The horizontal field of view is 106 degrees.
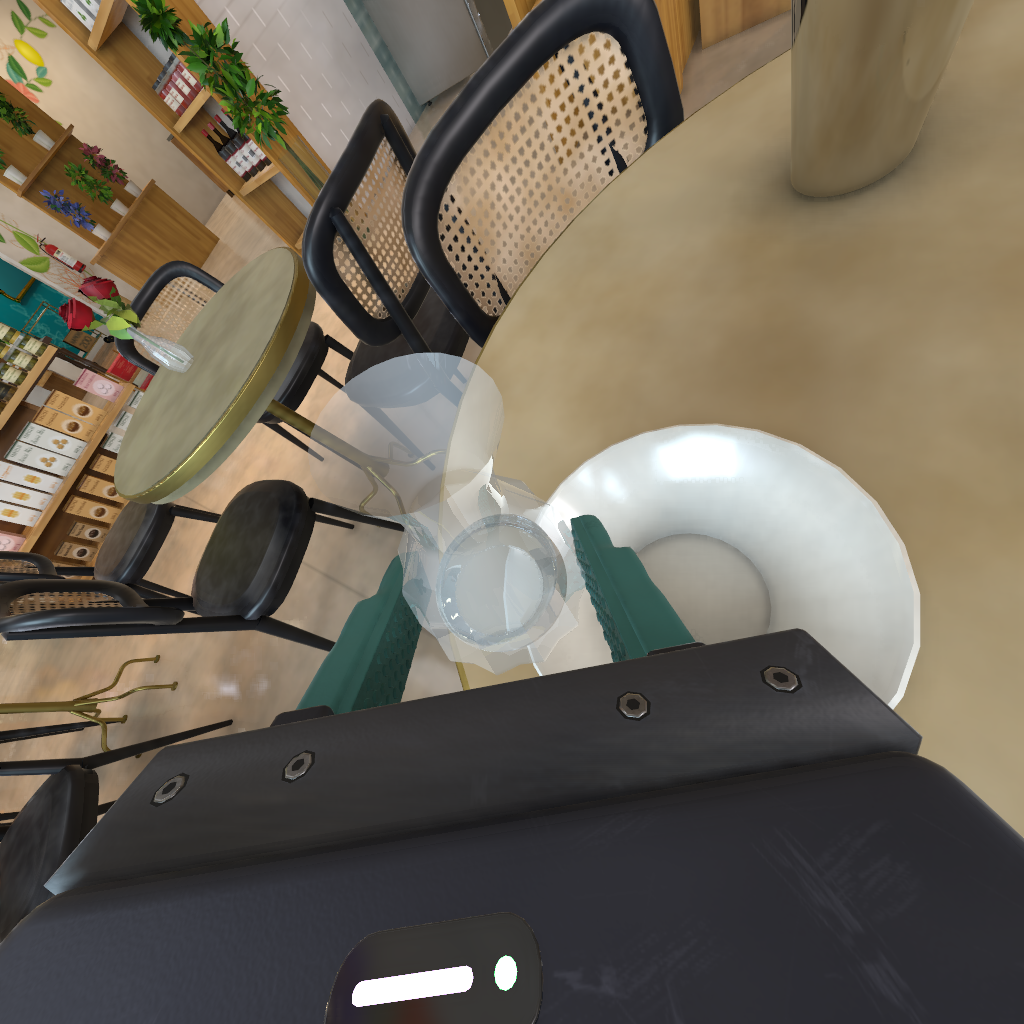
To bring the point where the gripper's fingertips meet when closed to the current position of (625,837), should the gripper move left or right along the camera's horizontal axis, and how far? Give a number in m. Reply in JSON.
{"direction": "right", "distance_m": 0.017}

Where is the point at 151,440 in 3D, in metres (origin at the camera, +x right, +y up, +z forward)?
(-0.777, 0.154, 0.818)

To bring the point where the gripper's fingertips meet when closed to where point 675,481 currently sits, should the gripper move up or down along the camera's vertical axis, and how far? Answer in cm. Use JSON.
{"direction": "up", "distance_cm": 3.3}

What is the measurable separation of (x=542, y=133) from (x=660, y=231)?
353mm

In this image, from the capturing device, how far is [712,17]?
1.509 m

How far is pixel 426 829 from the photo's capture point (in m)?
0.046

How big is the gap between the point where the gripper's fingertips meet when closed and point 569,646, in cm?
6.6

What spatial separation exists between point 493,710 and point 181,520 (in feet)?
10.764

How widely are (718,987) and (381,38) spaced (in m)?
4.522

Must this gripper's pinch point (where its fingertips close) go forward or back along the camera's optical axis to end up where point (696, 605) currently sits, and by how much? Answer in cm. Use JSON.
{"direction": "forward", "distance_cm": 4.5}

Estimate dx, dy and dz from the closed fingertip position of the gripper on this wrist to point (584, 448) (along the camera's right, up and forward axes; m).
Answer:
(0.057, 0.063, 0.119)

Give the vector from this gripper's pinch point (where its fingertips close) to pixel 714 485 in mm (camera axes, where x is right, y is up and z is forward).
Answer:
(104, 30, 34)

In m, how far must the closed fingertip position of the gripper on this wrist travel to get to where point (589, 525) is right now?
0.039

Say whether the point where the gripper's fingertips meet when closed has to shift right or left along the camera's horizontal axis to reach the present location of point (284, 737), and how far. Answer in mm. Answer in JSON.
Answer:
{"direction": "left", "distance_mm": 32}

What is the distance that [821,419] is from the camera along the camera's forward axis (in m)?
0.204

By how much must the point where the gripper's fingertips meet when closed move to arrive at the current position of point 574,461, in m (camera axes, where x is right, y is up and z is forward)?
(0.050, 0.054, 0.120)

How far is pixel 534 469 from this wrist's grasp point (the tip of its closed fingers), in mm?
145

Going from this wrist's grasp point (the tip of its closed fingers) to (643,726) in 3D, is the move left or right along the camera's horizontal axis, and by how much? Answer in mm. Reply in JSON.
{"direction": "right", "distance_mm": 23}

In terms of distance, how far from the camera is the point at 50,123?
178.79 inches

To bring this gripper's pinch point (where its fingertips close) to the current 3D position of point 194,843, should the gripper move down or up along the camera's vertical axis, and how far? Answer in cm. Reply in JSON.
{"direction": "down", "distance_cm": 2.6}
